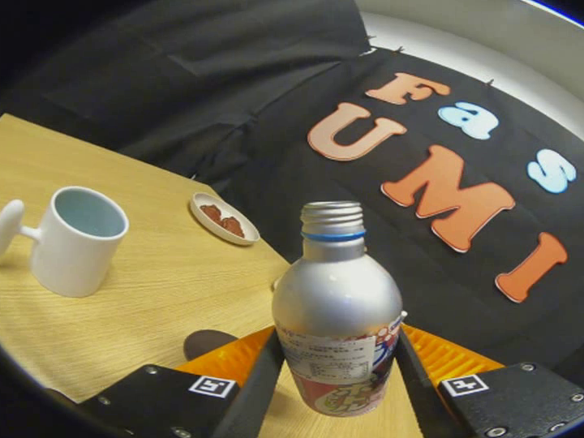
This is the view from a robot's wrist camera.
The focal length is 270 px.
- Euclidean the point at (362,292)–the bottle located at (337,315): 1.5 centimeters
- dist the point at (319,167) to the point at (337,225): 82.0 centimeters
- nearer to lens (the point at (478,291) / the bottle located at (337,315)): the bottle located at (337,315)
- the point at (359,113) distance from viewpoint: 85.9 centimeters
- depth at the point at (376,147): 81.6 centimeters
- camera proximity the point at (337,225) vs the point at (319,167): the point at (337,225)
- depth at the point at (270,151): 98.3 centimeters
